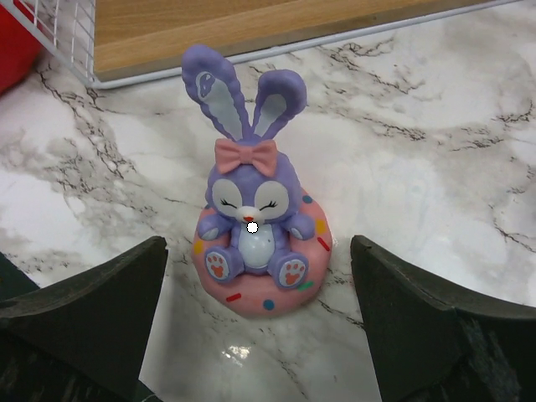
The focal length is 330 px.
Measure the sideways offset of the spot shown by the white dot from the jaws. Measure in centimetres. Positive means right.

-0.1

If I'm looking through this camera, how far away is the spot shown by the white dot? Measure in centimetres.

12.8

